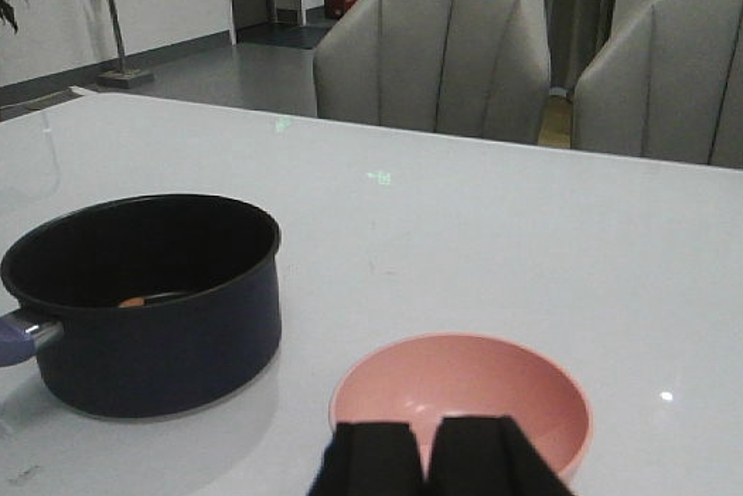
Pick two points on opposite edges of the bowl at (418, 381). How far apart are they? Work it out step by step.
True size ≈ 13.2 cm
Edges: (336, 389), (591, 414)
Apparent size = √((591 − 336)² + (414 − 389)²) = 256 px
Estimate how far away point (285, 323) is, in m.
0.532
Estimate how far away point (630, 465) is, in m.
0.404
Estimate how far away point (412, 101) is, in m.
1.438
